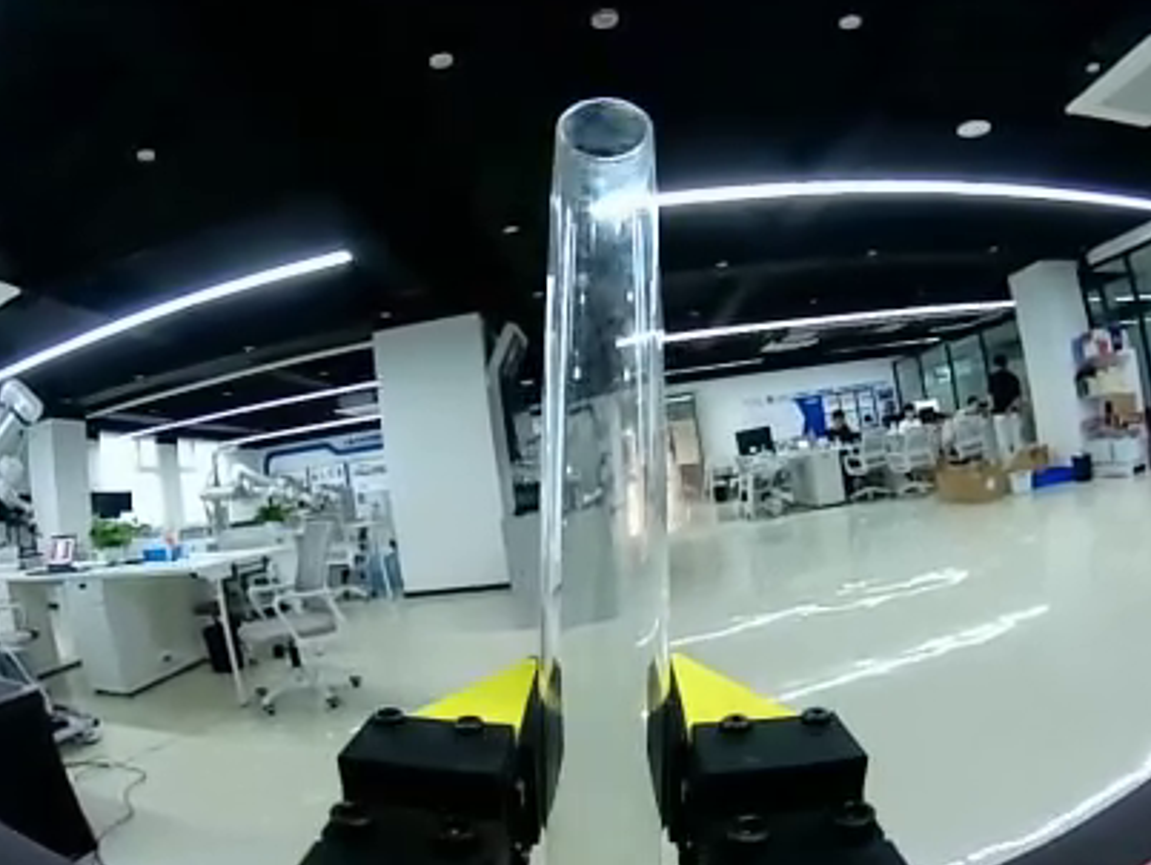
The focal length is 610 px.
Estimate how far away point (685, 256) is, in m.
4.676
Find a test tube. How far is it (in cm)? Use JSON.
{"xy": [605, 665], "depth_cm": 10.3}
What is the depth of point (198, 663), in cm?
309.2
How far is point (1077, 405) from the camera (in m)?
4.939
